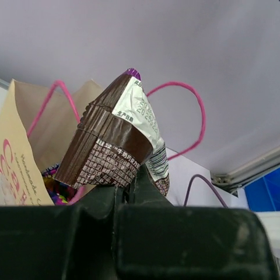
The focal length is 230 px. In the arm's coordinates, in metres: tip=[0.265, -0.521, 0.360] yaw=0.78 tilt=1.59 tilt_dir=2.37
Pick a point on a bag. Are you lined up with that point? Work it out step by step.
Bag: pixel (7, 169)
Spot straight below the gripper: (131, 168)
Error right in the image ≈ -0.074 m
Error up in the image ≈ 0.051 m
Image right, in the arm's axes = (cos(yaw), sin(yaw)) = (cos(0.78), sin(0.78)) = (0.711, 0.703)
Image up, in the arm's axes = (-sin(yaw), cos(yaw)) = (-0.703, 0.711)
Move = error right · image right + error up · image up = -0.074 · (0.711, 0.703) + 0.051 · (-0.703, 0.711) = (-0.088, -0.016) m
New position = tip + move = (0.265, -0.521) + (-0.088, -0.016) = (0.177, -0.537) m
Length of the move = √((-0.088)² + (-0.016)²) = 0.089 m
Lined up (within 0.02 m)? 0.089 ≥ 0.02, so no
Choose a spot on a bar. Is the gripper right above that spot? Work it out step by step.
Bar: pixel (114, 140)
Spot straight below the gripper: (131, 168)
Error right in the image ≈ -0.030 m
Error up in the image ≈ -0.018 m, ignoring height (the point only appears above the landing spot because of the viewpoint)
Image right, in the arm's axes = (cos(yaw), sin(yaw)) = (cos(0.78), sin(0.78)) = (0.711, 0.703)
Image up, in the arm's axes = (-sin(yaw), cos(yaw)) = (-0.703, 0.711)
Move = error right · image right + error up · image up = -0.030 · (0.711, 0.703) + (-0.018) · (-0.703, 0.711) = (-0.009, -0.034) m
New position = tip + move = (0.265, -0.521) + (-0.009, -0.034) = (0.256, -0.555) m
Length of the move = √((-0.009)² + (-0.034)²) = 0.035 m
Lined up (within 0.02 m)? 0.035 ≥ 0.02, so no
